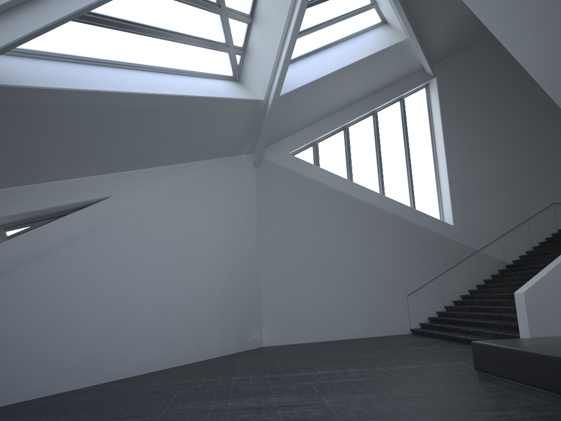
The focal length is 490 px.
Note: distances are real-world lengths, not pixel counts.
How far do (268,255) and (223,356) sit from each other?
3694mm

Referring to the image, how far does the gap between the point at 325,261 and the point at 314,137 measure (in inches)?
166

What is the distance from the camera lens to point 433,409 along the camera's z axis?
5.77 m

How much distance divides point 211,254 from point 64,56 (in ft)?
19.7

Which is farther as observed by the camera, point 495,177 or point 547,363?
point 495,177

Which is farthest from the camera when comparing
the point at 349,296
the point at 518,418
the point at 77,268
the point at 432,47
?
the point at 432,47

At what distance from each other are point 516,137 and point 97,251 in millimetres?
17265

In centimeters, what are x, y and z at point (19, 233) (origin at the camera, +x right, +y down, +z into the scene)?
(-469, 42, 873)

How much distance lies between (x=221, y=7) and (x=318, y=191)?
6847mm

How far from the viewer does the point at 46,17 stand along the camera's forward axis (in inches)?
256

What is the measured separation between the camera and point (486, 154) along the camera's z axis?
19.1 metres

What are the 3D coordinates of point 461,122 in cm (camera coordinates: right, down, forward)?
(704, -343, 1896)

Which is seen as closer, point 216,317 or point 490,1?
point 490,1

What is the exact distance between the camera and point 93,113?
8773 millimetres

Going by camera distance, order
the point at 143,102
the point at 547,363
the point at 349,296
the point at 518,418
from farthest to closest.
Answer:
the point at 349,296
the point at 143,102
the point at 547,363
the point at 518,418

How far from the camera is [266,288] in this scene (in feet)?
49.0

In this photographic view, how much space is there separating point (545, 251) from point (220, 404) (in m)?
14.6

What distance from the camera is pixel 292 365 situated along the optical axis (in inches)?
399

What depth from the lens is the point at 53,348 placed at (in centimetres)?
830

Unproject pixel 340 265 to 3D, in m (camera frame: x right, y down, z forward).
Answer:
(1.97, 1.79, 15.98)

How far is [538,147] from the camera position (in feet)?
66.3

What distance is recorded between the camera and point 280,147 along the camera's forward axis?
15992 millimetres

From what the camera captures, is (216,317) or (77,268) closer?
(77,268)
